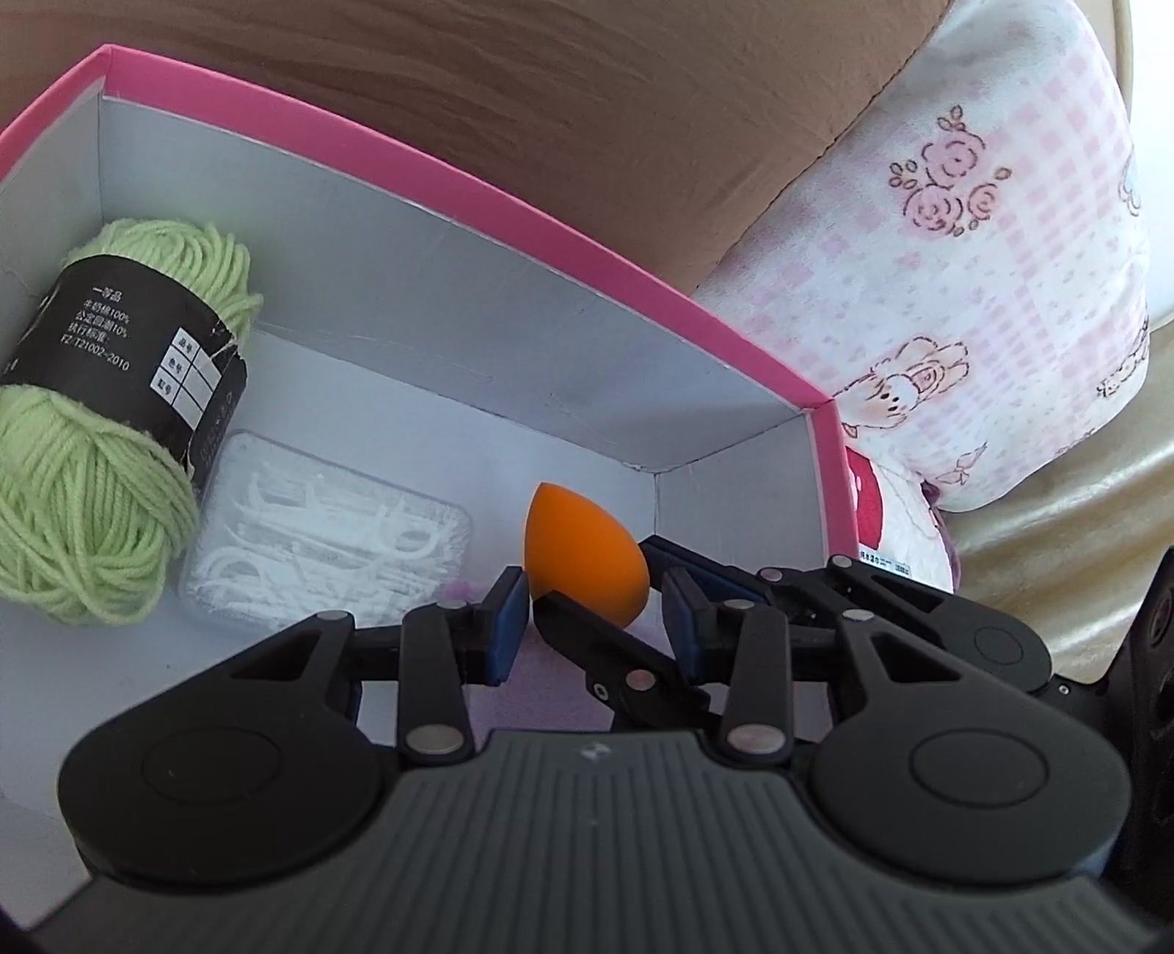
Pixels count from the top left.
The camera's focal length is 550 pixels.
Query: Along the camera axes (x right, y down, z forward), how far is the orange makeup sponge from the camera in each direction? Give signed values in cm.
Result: (-0.3, 2.9, 15.1)
